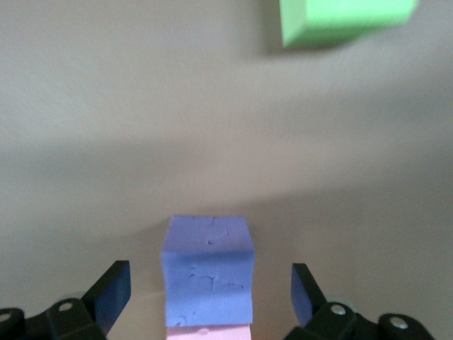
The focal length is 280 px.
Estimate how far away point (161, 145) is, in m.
0.217
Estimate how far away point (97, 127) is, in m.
0.212
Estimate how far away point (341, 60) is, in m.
0.206
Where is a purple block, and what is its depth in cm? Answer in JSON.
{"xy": [207, 269], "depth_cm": 17.5}
